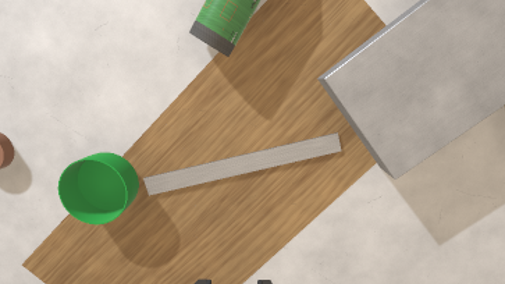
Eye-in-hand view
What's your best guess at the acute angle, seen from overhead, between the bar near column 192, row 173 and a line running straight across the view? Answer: about 14°
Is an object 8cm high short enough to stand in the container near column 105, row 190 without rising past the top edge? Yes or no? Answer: no
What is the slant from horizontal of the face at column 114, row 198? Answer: about 0°
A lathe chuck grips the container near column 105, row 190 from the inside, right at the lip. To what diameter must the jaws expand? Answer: about 8cm
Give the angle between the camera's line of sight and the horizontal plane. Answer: about 80°
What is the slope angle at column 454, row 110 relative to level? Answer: about 0°
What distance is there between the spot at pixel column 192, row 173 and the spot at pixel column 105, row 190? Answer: about 12cm
